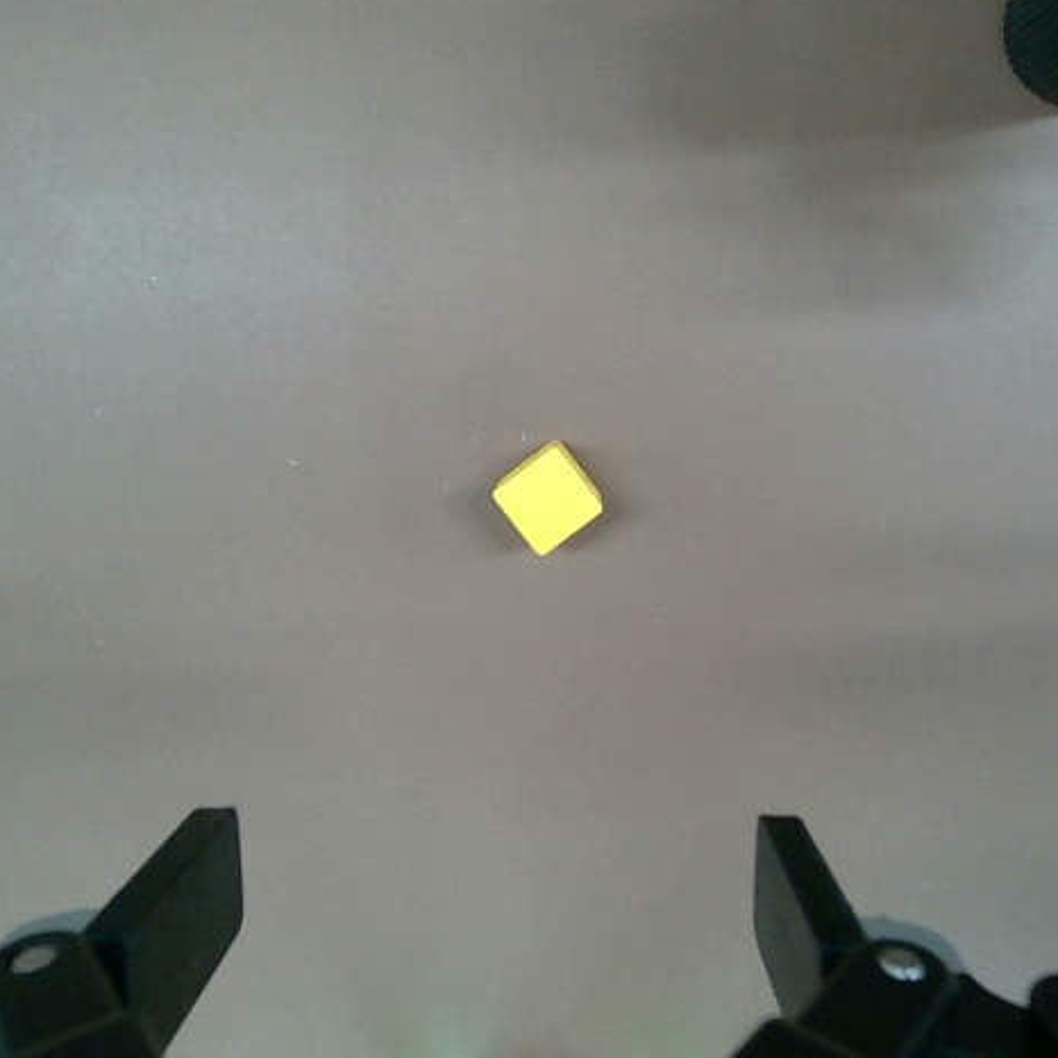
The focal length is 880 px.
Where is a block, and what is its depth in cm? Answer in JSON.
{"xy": [546, 496], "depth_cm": 52.9}
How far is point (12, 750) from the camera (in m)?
0.621
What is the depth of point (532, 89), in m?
0.532
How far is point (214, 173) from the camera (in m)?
0.544
